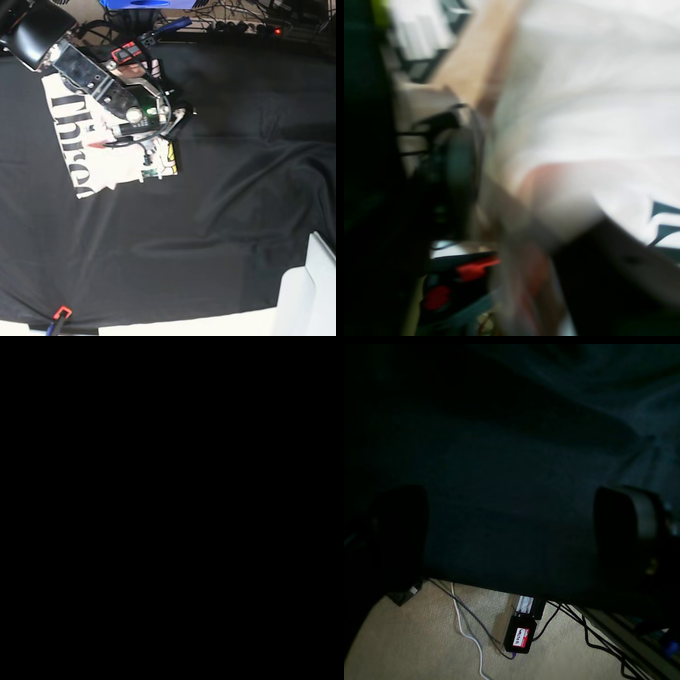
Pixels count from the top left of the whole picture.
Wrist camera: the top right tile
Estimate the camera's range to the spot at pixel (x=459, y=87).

12.3 centimetres

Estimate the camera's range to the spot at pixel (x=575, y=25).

12.4 centimetres

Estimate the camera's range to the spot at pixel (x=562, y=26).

12.3 centimetres

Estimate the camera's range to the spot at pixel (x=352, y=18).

12.1 centimetres

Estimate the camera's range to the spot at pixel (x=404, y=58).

12.7 centimetres

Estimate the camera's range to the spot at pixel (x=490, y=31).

11.8 centimetres

